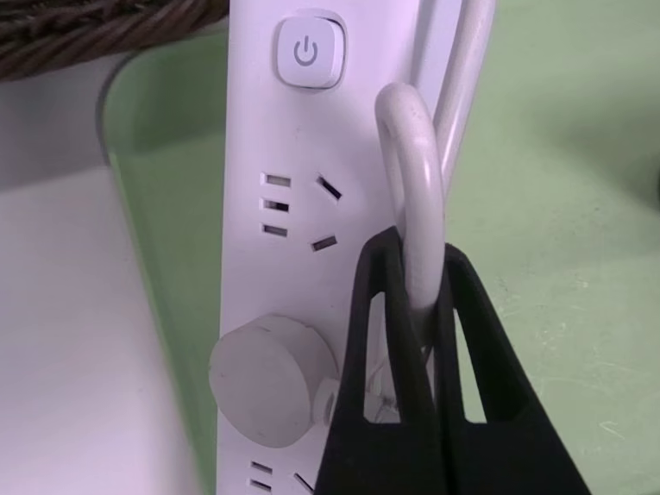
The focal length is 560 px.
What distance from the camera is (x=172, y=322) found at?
0.263m

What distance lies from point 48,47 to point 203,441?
0.177m

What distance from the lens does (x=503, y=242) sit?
0.259 metres

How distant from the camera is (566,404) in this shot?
0.843ft

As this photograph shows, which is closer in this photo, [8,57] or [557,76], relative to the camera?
[8,57]

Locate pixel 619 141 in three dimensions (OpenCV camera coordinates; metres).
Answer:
(0.138, -0.050, 0.257)

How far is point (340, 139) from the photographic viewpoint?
0.533ft

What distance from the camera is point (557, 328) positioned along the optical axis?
25.7 cm

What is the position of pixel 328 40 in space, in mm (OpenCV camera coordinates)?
(0, -57, 156)

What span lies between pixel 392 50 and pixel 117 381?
200mm

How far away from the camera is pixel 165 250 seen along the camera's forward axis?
0.863 ft

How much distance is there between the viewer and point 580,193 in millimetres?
257

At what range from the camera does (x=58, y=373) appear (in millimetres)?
267

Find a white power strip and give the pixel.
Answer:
(284,216)

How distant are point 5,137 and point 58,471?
158 mm

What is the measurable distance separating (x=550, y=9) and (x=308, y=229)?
17.5 cm

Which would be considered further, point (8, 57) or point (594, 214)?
point (594, 214)
